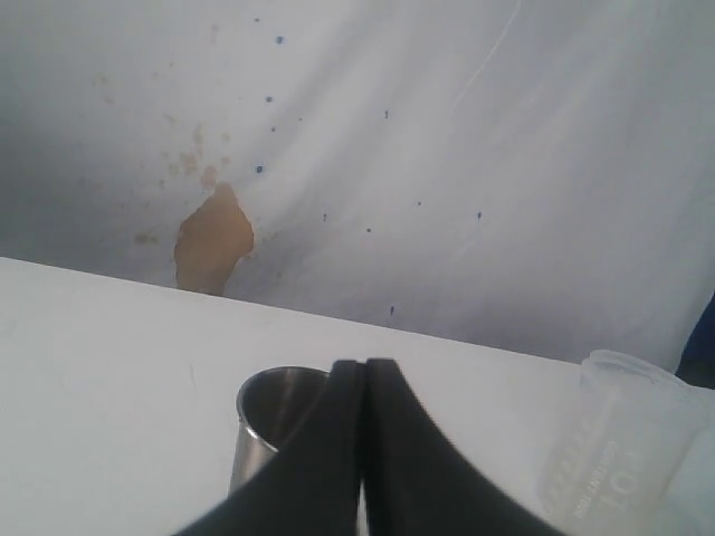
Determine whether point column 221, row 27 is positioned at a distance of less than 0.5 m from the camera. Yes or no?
no
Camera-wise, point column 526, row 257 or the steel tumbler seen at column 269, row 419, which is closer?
the steel tumbler seen at column 269, row 419
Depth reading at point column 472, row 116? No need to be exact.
0.78 m
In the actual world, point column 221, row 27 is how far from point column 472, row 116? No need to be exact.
0.36 m
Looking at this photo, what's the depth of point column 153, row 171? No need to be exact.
0.76 m
